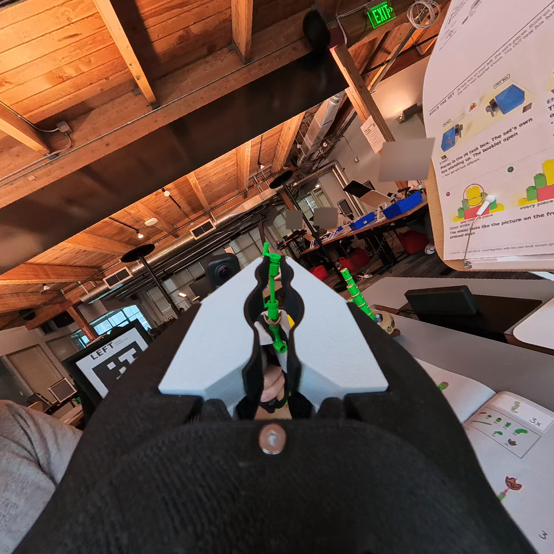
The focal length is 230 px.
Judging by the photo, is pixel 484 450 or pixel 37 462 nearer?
pixel 484 450

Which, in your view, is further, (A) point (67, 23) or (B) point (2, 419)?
(A) point (67, 23)

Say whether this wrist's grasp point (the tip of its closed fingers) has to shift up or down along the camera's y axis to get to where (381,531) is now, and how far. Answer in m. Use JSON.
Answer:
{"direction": "down", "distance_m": 0.055}

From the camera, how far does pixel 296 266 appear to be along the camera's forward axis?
12.0 cm

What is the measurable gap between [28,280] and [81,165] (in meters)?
3.24

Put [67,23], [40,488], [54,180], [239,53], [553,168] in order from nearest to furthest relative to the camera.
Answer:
[553,168] < [40,488] < [67,23] < [54,180] < [239,53]

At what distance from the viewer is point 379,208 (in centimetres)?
261.3

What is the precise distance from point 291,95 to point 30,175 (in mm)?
3154

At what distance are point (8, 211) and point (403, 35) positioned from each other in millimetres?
6498

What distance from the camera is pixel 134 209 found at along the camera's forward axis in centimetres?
439.9

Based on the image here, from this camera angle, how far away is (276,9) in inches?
108.71

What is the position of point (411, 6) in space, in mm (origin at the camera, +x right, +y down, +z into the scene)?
(1790, -3598, 3092)

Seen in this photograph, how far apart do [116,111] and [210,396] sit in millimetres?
3728

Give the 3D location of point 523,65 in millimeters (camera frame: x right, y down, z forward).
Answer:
(256, -220, 242)

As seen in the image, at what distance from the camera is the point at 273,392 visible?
25.5cm

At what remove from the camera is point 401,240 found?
3287mm

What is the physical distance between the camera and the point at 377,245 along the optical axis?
3.34 metres

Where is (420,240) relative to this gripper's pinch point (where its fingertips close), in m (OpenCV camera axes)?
(1.900, -0.470, 2.921)

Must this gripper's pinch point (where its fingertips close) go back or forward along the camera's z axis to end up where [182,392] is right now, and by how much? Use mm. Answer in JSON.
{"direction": "back", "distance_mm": 90}

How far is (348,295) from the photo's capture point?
3.01 meters

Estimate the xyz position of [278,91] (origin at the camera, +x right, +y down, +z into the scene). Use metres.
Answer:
(0.016, -2.338, 2.922)

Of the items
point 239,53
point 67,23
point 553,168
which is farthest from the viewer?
point 239,53

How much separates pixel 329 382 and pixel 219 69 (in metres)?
3.83

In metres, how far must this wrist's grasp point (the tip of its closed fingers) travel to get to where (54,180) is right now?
3.63

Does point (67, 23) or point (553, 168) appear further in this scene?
point (67, 23)

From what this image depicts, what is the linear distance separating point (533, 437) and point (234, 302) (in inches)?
13.47

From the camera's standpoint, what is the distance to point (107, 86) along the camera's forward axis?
98.01 inches
